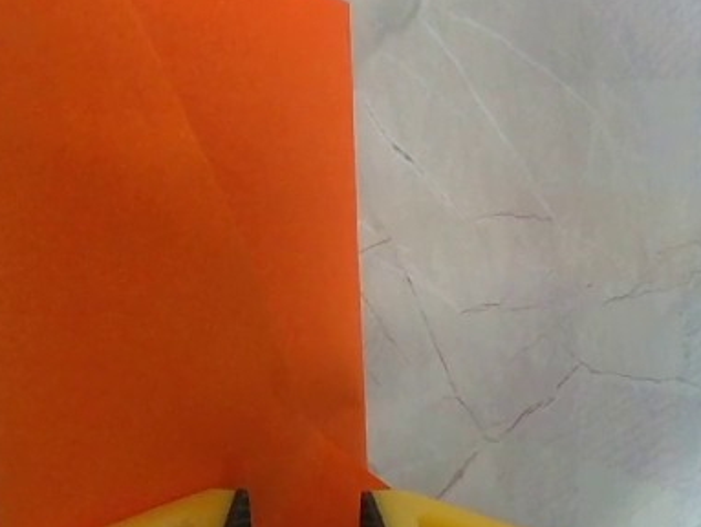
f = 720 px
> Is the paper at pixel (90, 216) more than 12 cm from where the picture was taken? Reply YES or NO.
NO.
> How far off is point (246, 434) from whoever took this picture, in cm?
9.5
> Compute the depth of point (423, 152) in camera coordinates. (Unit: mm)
118
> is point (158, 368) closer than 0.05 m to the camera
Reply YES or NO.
NO.
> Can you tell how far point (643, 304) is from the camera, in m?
0.184
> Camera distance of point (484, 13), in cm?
12.5
